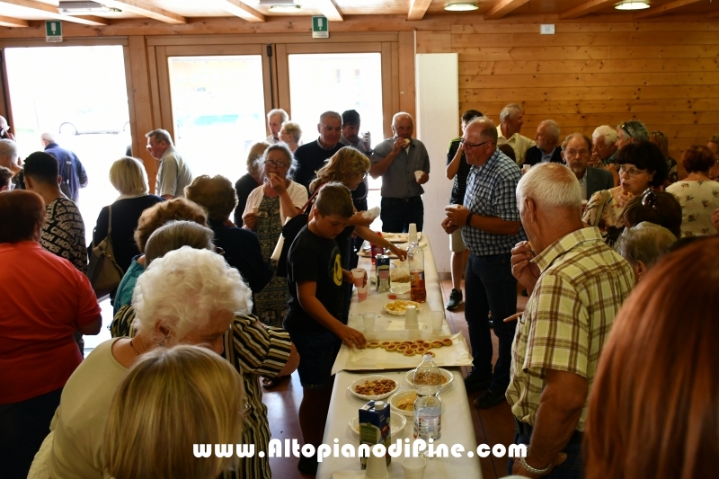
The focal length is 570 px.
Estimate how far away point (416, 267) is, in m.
3.061
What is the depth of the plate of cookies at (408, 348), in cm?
244.4
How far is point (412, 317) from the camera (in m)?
2.594
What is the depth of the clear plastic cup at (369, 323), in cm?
254.9
